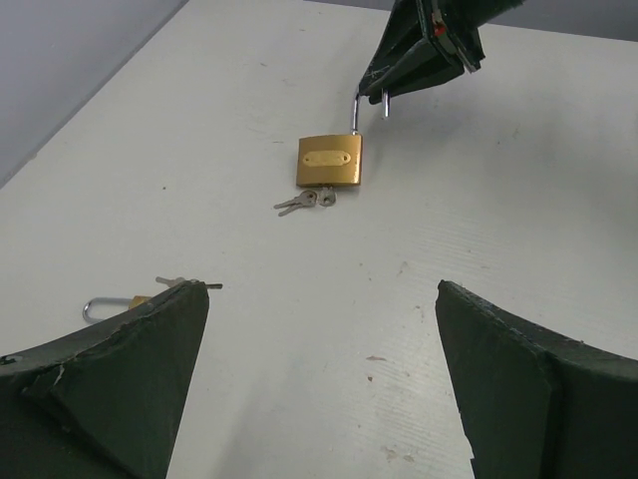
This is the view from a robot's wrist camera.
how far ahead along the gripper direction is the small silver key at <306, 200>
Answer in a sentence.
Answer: Along where the gripper points, the separation between its tips and the small silver key at <306, 200> is 0.207m.
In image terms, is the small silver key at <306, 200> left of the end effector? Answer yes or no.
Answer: Yes.
